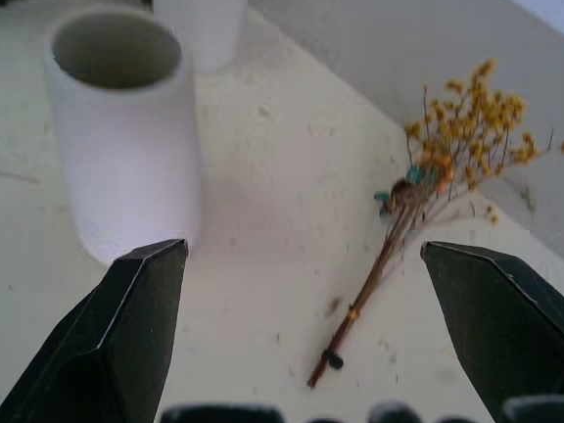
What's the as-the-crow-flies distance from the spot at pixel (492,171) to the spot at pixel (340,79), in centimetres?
17.6 centimetres.
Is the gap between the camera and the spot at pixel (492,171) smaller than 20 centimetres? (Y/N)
N.
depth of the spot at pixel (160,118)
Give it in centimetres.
15.8 centimetres.
